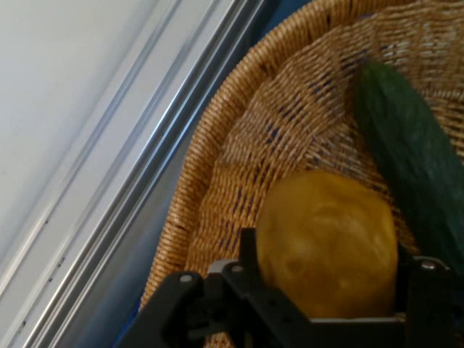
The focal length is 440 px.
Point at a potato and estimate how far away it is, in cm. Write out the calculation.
Pixel: (326, 242)
Opposite edges: (255, 242), (397, 245)
Size in pixels = sqrt((397 - 255)**2 + (245 - 242)**2) = 142 px
Actual size ~ 4.6 cm
Depth = focal length * actual size / size in pixels = 440 * 4.6 / 142 = 14.3 cm
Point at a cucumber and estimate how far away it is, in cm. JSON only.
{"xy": [413, 153], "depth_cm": 24.1}
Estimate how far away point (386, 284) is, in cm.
13.7
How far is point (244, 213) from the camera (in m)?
0.278
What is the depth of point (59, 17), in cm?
38.1
